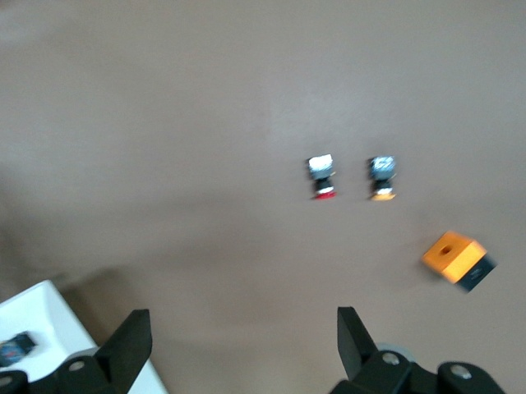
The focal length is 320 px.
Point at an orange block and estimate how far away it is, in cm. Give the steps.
Position in the image: (455, 254)
Opposite edges: (437, 272), (470, 239)
Apparent size = sqrt((470 - 437)^2 + (272 - 239)^2) = 47 px
True size: about 8.1 cm
Depth = focal length * true size / apparent size = 320 * 8.1 / 47 = 55.1 cm
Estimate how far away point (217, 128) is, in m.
0.573
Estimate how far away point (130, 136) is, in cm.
57.2
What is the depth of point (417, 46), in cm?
56.1
